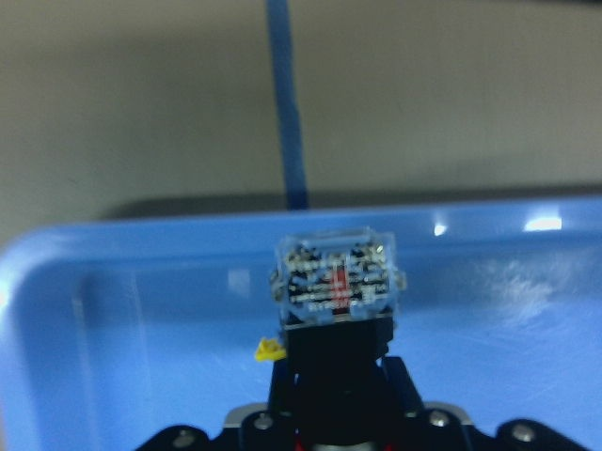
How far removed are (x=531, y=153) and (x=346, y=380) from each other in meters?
0.187

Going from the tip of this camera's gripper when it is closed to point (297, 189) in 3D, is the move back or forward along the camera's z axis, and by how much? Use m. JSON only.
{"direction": "forward", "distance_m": 0.085}

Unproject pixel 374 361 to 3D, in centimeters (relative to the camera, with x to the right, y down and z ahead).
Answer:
(2.3, 4.3, 14.1)

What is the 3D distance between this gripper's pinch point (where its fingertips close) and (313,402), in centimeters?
2.7

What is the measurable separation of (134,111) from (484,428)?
269 mm

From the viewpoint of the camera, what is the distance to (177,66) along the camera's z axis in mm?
235

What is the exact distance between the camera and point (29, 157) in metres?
0.237

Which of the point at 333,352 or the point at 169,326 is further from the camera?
the point at 169,326

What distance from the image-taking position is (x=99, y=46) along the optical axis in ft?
0.762

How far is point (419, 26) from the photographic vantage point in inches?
9.47

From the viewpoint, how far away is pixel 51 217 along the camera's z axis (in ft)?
0.788

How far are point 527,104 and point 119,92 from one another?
0.227 metres

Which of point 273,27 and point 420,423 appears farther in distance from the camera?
point 273,27

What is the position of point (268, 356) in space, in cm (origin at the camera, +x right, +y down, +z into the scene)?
(-1.2, 4.5, 15.2)

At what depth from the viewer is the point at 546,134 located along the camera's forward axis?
0.251 m

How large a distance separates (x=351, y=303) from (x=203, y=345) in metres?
0.126

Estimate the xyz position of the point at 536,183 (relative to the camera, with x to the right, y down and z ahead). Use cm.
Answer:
(13.5, -2.5, 25.3)

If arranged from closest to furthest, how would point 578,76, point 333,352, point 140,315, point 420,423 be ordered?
point 420,423, point 333,352, point 140,315, point 578,76

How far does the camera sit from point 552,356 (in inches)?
9.86

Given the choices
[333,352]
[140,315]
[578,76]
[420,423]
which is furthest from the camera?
[578,76]

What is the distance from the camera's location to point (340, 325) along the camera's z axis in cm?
13.8

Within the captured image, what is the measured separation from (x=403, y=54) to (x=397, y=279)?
154mm

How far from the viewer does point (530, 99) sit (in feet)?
0.816

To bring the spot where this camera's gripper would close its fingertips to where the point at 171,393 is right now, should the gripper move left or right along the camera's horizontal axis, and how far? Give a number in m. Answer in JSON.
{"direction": "left", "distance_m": 0.084}

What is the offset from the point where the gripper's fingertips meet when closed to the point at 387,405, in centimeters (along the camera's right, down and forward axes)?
(1.3, -0.3, -2.8)

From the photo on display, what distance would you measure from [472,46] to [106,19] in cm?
19.9
